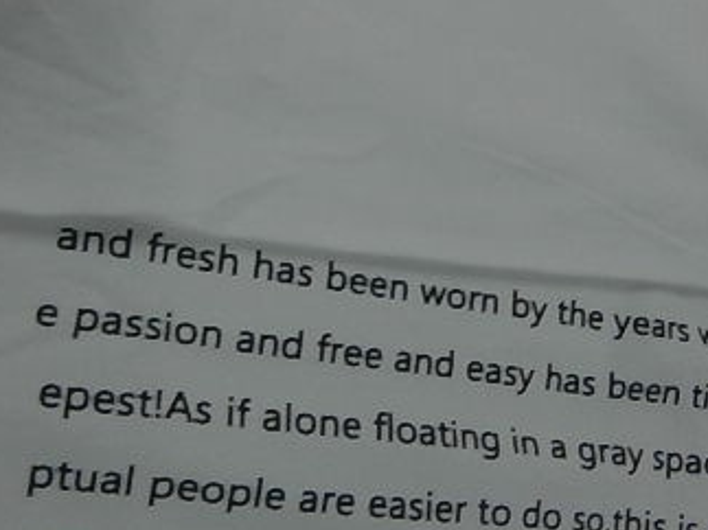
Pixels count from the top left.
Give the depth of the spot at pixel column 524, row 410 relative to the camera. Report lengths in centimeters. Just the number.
33.3
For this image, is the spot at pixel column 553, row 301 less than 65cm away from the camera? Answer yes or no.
Yes.
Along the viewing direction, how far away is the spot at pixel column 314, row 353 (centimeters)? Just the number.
31.1
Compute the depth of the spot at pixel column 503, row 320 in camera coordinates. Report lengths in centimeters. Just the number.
33.2
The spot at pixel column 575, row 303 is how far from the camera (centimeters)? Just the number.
34.2
